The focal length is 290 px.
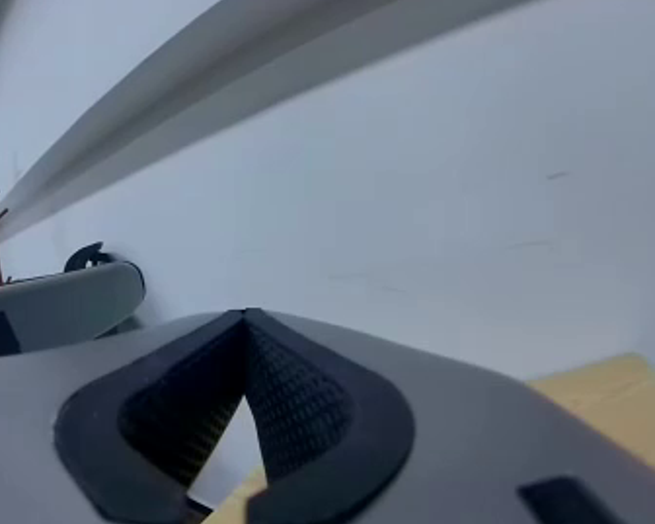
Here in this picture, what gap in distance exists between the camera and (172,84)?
1.846 feet

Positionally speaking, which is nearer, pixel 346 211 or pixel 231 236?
pixel 346 211

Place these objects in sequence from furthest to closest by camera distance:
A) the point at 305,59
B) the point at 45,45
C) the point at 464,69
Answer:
the point at 45,45, the point at 305,59, the point at 464,69

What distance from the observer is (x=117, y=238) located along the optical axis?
82.0 cm

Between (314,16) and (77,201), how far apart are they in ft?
3.656

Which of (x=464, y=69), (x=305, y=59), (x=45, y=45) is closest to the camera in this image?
(x=464, y=69)

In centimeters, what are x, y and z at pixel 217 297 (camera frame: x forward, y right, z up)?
(71.3, -26.4, -9.6)

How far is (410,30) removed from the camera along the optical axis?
16.69 inches

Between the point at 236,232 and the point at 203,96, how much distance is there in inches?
13.68

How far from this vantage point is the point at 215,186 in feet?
2.085

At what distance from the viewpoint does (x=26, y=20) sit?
0.589 meters

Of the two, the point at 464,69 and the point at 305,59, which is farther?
the point at 305,59

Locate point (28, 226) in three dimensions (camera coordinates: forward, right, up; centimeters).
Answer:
(116.5, -169.7, 7.0)

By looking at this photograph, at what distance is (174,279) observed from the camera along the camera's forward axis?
756 millimetres

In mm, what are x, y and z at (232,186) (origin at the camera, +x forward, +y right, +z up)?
(620, -208, 165)

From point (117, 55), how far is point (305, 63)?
45.0 centimetres

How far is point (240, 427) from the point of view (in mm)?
799

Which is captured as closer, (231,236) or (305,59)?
(305,59)

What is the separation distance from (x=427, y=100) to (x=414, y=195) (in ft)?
0.541

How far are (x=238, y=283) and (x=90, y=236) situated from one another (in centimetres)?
71.2

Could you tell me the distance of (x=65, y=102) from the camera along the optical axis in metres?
0.550

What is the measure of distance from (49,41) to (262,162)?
1000 mm

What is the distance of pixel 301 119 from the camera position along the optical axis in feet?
1.741
